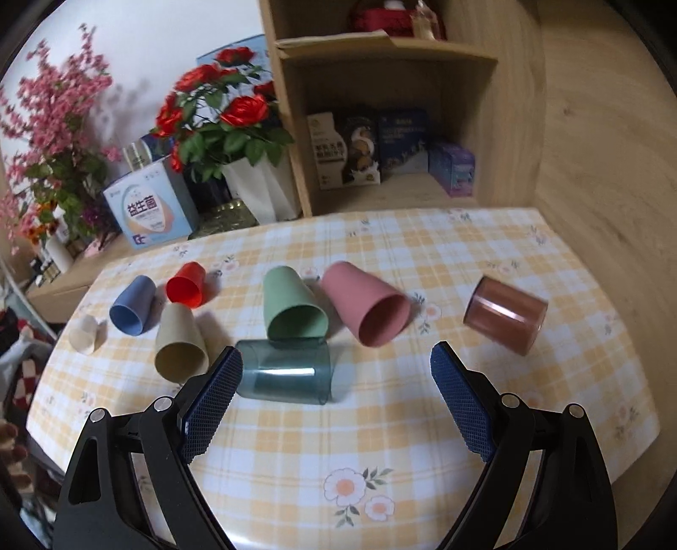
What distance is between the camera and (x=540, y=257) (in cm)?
36.0

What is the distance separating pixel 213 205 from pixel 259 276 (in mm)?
476

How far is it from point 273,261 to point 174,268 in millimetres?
243

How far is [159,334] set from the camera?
0.270m

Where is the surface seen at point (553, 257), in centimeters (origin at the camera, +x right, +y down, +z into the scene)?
(40.4, -4.5, 35.6)

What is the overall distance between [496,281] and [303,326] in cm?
24.0

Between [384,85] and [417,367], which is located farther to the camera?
[384,85]

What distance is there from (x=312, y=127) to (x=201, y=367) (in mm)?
589

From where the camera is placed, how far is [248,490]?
18.5 cm

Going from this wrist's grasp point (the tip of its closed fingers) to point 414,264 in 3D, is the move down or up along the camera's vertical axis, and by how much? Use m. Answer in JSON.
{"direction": "up", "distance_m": 0.063}

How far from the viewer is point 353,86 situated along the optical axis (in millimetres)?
609

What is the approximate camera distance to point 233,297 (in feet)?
1.293

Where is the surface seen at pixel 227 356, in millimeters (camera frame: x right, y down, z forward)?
(-44, 30, 98)

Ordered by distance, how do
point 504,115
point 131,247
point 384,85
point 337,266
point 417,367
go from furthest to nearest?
1. point 131,247
2. point 384,85
3. point 504,115
4. point 337,266
5. point 417,367

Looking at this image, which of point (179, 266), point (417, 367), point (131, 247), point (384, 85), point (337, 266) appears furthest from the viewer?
point (131, 247)

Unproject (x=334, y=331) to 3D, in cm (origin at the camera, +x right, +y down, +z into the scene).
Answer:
(0.0, 6.2, 32.1)

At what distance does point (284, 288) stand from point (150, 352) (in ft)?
0.845

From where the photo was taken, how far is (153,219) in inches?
24.21

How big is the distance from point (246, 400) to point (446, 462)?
221 millimetres

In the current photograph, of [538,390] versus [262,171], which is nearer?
[538,390]

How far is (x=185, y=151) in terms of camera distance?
0.358m

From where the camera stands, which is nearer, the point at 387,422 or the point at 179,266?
the point at 387,422

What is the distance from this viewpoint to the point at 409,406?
0.235 m

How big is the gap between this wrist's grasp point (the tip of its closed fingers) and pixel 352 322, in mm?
140

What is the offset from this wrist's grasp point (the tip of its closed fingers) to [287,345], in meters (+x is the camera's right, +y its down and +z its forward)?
(-0.045, 0.023, 0.111)

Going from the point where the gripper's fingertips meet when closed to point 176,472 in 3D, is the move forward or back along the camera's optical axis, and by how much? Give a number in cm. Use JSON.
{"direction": "back", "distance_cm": 8.6}

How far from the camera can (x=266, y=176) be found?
0.482 m
